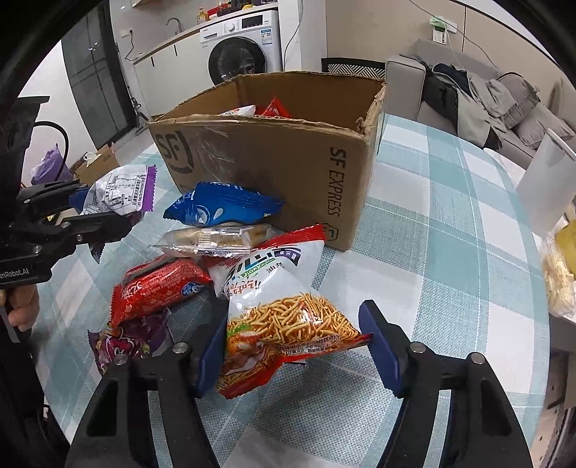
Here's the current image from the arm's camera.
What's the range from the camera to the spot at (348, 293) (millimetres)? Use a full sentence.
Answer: The distance between the lens and the spot at (348, 293) is 165 mm.
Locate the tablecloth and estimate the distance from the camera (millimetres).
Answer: (443, 230), 195 mm
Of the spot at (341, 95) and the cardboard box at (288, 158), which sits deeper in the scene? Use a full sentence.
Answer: Of the spot at (341, 95) and the cardboard box at (288, 158), the one sitting further away is the spot at (341, 95).
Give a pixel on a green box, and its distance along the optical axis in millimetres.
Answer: The camera can't see the green box from here.
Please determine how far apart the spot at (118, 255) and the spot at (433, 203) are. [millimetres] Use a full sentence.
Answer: The Euclidean distance from the spot at (118, 255) to the spot at (433, 203) measures 380 mm.
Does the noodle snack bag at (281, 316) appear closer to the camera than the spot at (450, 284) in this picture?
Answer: Yes
